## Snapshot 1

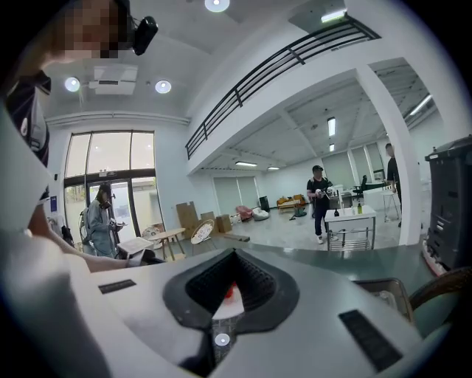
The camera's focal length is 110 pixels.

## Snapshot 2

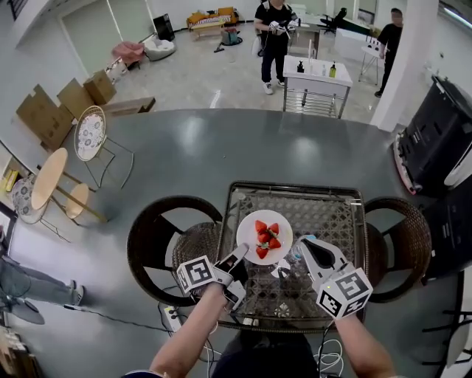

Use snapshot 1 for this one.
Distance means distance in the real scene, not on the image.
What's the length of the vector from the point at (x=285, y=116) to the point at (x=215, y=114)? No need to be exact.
1.8 metres.
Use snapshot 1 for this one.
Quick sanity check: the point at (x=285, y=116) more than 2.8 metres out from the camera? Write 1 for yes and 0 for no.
0
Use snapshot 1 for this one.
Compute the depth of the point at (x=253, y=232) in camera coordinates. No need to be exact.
3.5 metres.
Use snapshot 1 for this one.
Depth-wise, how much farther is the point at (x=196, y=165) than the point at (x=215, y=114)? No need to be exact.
0.8 metres.
